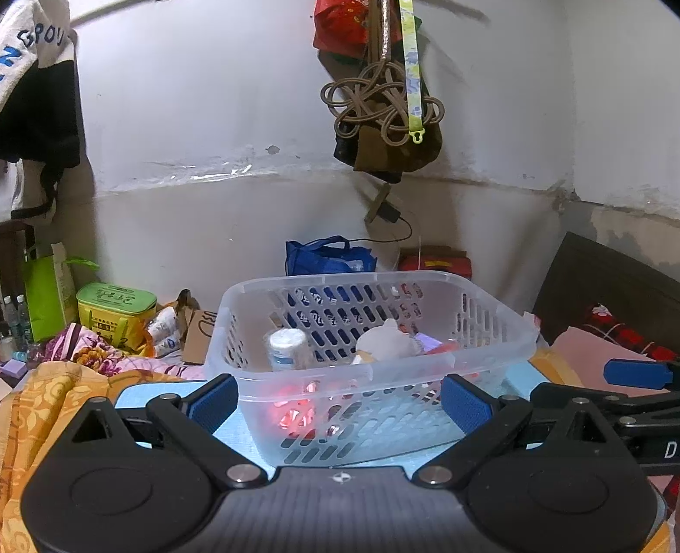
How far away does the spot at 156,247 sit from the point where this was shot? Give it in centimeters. ~91.5 cm
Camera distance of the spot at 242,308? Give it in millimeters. ~333 mm
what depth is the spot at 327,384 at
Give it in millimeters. ~199 mm
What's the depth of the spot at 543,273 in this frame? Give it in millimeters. ~1183 mm
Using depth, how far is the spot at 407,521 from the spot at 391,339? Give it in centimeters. ~31.8 cm
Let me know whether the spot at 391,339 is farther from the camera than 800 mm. No
